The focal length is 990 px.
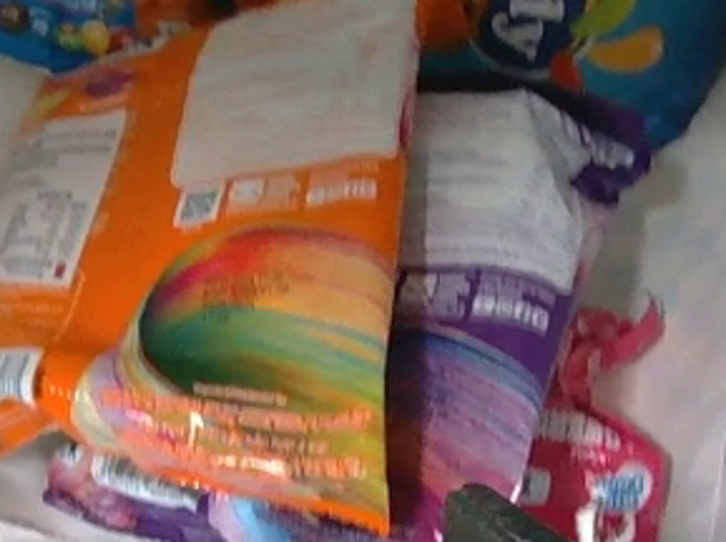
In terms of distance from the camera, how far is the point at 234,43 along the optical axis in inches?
10.61

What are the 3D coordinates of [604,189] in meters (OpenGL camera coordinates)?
(0.060, 0.020, -0.260)

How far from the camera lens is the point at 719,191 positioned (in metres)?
0.319

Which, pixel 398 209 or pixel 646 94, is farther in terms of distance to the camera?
pixel 646 94

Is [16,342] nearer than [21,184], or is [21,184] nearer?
[16,342]

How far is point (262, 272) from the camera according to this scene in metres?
0.220

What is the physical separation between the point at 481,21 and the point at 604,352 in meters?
0.097

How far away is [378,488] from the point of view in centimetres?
19.8

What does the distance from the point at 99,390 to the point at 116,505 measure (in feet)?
0.175

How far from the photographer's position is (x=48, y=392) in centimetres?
20.9

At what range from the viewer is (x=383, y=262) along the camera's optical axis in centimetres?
21.9

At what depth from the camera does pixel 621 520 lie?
221mm

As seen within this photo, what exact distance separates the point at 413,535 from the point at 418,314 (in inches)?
1.93

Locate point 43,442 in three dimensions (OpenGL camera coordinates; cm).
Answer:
(-8.5, -4.6, -25.5)

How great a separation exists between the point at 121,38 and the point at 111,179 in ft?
0.251

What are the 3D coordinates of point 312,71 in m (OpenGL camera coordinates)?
(-0.013, 0.049, -0.253)

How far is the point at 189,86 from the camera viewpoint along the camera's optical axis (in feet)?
0.865

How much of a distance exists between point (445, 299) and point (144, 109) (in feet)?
0.327

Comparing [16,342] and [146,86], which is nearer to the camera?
[16,342]

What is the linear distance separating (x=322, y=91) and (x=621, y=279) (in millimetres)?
114

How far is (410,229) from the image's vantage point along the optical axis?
23.5 centimetres
